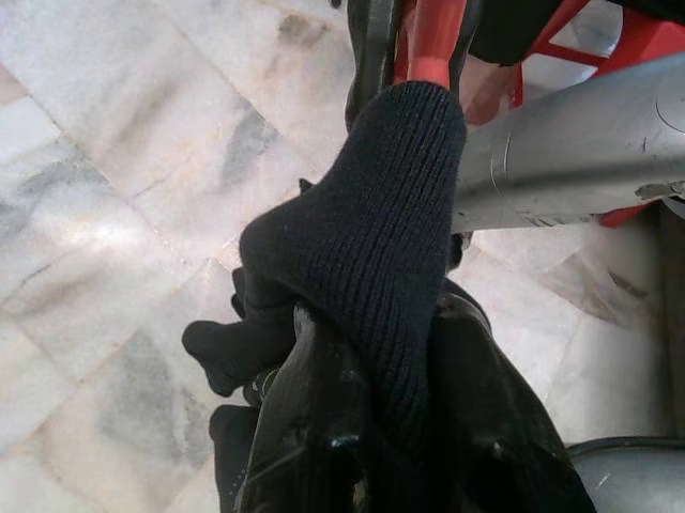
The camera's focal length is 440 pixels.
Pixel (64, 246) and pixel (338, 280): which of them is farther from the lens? pixel (64, 246)
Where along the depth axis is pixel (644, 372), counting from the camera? around 93cm
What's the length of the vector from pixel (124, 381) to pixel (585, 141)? around 78cm
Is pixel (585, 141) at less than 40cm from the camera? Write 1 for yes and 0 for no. 1
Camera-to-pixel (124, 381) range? around 75cm
